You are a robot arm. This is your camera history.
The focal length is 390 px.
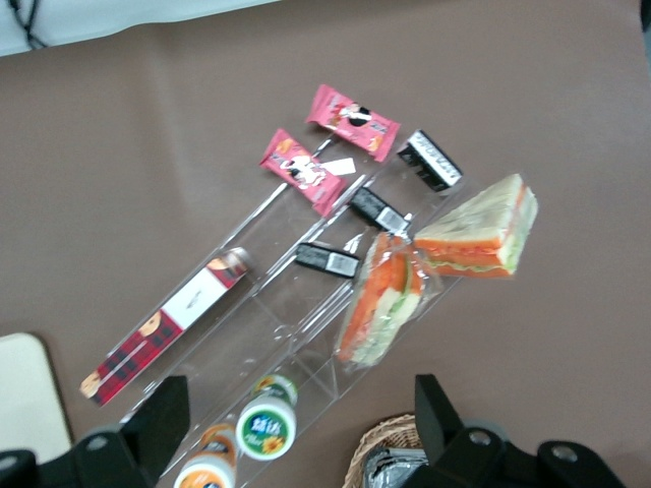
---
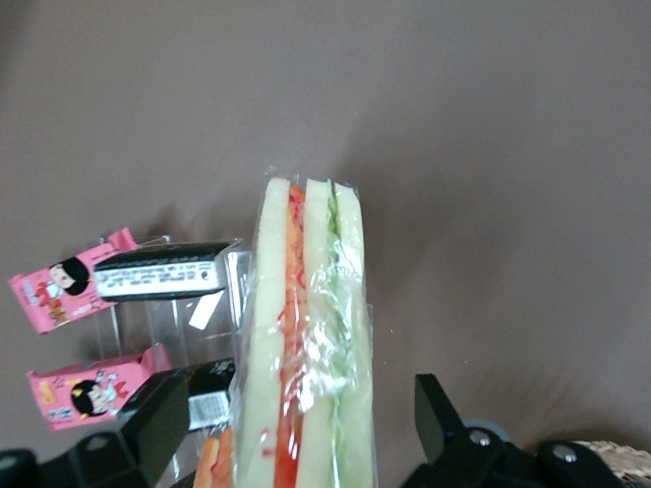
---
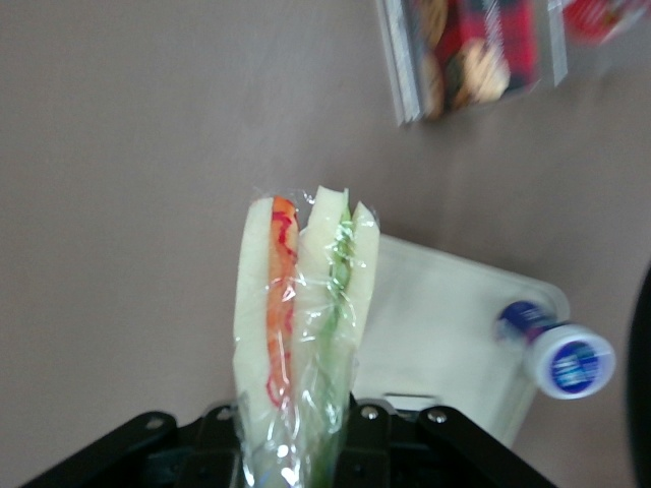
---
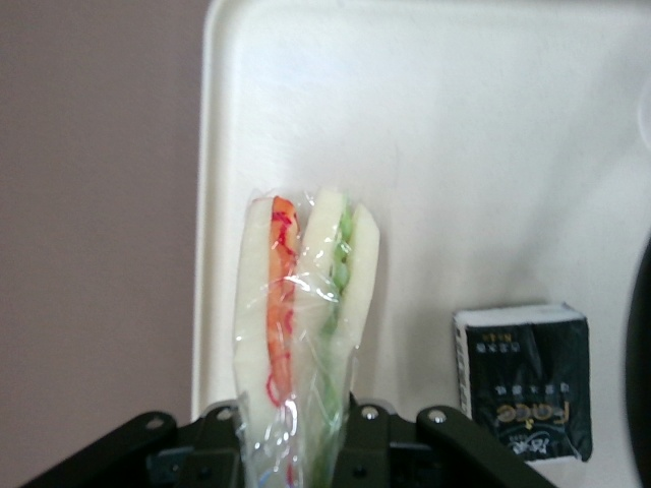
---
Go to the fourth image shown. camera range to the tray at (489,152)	7.1 inches
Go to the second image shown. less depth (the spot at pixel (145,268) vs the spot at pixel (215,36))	The spot at pixel (145,268)
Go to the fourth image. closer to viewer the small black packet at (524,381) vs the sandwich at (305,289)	The sandwich
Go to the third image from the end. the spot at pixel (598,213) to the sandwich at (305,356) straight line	13.4 inches
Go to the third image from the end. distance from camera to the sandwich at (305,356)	6.0 inches
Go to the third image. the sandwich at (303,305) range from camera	5.0 inches
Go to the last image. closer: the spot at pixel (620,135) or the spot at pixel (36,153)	The spot at pixel (620,135)
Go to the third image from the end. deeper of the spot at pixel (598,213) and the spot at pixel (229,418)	The spot at pixel (598,213)
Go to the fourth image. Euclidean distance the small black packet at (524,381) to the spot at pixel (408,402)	2.4 inches
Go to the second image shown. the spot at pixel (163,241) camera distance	14.7 inches
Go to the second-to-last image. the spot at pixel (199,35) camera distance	12.3 inches
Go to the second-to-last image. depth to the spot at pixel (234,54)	12.5 inches
